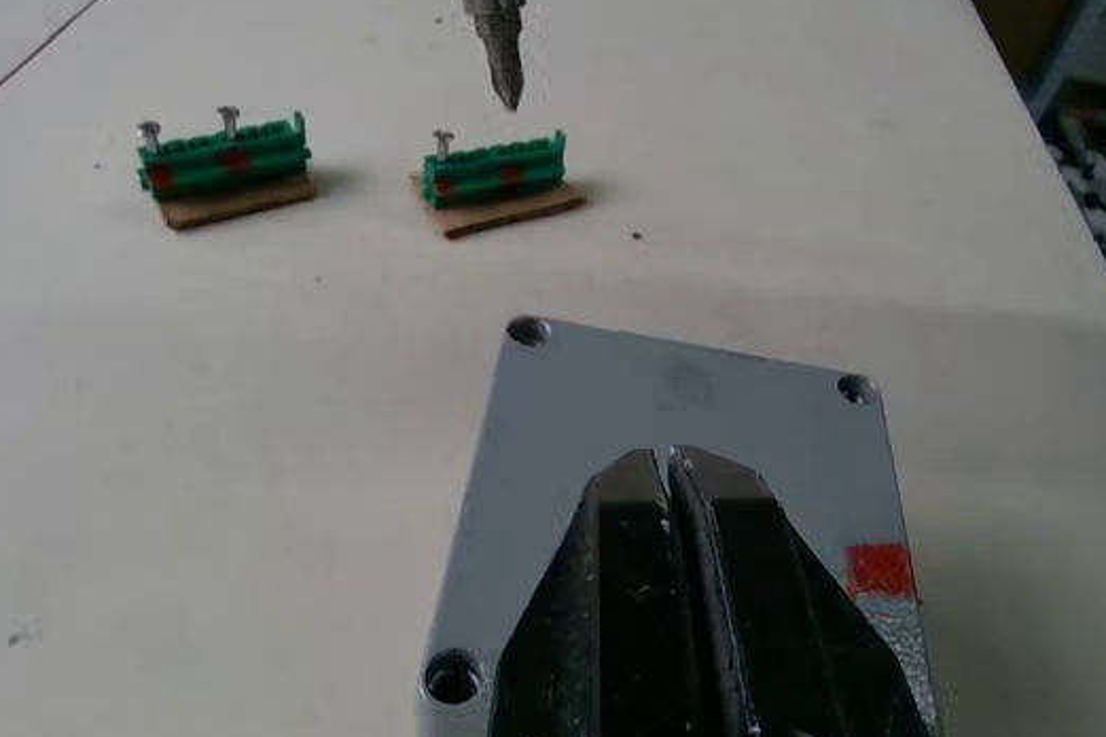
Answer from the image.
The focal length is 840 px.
How wide should I open the fingers to get around the green screw holder @ (515, 168) (centimetres)? Answer in a sentence. Answer: From the image, the width of the green screw holder @ (515, 168) is estimated at 1.6cm.
How far is the green screw holder @ (515, 168) from me, looking through this camera (centimetres)? Answer in a sentence. Answer: The green screw holder @ (515, 168) appears at a camera distance of 26.1cm.
Sanity check: how long is the green screw holder @ (515, 168) really (centimetres)? Answer in a sentence. Answer: Physically, the green screw holder @ (515, 168) is about 4.6cm in length.
